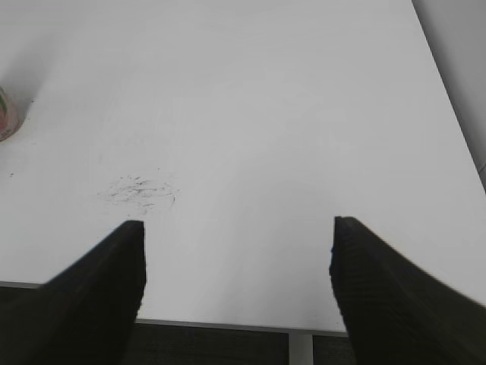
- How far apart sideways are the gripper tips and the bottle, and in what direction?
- 0.258 m left
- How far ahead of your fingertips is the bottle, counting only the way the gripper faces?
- 0.320 m
